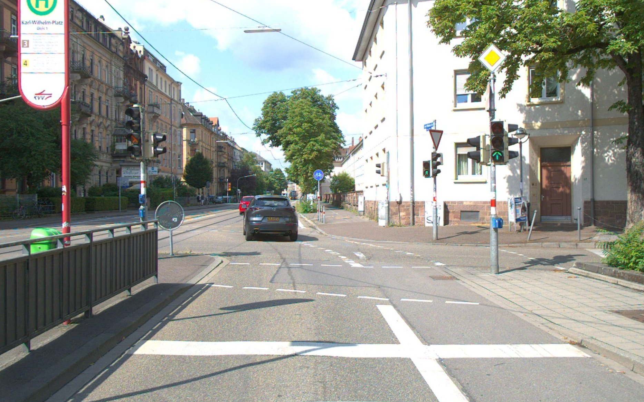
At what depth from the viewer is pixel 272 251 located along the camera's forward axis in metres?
15.4

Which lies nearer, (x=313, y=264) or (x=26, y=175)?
(x=313, y=264)

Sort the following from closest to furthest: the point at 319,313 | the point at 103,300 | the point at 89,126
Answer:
the point at 103,300 < the point at 319,313 < the point at 89,126

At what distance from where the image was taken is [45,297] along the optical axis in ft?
17.3

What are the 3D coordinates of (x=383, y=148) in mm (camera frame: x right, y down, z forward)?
(3021, -2456, 27343)

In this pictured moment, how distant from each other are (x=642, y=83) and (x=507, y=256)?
8.38 meters

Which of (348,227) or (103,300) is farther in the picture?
(348,227)

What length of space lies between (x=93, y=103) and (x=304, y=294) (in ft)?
185

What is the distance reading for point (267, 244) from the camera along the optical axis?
18.0 m

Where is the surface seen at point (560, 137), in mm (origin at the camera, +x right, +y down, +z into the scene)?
(9692, -2482, 22624)

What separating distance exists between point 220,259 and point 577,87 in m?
16.5

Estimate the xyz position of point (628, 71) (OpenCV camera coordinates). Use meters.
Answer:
(9.83, -3.95, 17.77)

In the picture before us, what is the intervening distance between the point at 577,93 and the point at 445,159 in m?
5.76

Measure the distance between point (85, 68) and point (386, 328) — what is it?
5752cm

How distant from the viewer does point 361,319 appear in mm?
7329

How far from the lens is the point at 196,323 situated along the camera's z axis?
682cm

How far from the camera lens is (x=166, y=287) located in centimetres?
866

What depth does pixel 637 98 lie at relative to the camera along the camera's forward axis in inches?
701

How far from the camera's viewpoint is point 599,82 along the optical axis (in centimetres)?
2177

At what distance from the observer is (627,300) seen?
822 cm

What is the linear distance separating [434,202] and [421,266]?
7335 mm

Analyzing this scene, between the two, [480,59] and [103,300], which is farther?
[480,59]

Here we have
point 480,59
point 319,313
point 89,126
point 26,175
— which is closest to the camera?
point 319,313
